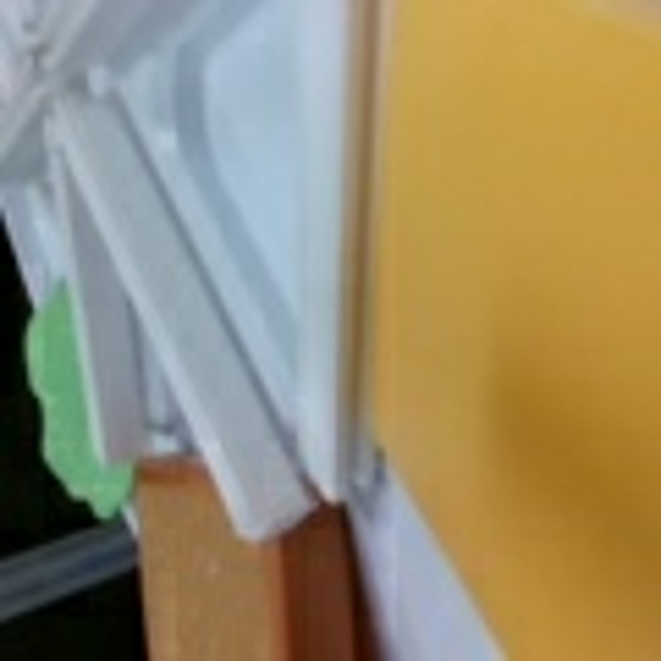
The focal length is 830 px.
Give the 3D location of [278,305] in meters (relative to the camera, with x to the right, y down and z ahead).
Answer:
(-0.013, -0.008, 0.132)

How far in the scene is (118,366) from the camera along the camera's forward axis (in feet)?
0.606

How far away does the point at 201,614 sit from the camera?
0.168 m

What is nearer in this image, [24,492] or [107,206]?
[107,206]

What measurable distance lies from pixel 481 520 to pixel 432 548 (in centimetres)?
3.3

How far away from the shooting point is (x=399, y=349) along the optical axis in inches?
3.91

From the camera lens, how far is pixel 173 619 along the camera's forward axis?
0.612 feet

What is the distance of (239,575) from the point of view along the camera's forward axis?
5.70 inches

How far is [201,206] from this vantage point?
0.459 feet

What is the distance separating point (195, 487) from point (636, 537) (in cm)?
11.2

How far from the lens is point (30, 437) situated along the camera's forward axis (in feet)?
2.261

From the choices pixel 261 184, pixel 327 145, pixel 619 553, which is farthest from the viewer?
pixel 261 184

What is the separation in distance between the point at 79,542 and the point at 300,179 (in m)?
0.484

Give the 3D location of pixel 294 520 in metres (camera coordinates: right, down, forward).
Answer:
(-0.009, 0.025, 0.125)

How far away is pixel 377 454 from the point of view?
123 mm

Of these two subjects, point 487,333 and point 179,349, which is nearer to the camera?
point 487,333

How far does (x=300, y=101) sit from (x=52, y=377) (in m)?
0.185

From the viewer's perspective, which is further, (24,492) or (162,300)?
(24,492)

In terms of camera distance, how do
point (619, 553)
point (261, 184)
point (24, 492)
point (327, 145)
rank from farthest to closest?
point (24, 492) → point (261, 184) → point (327, 145) → point (619, 553)

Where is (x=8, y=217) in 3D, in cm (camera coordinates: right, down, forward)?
(-11.2, -4.5, 27.0)

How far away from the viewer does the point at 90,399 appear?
18.7cm
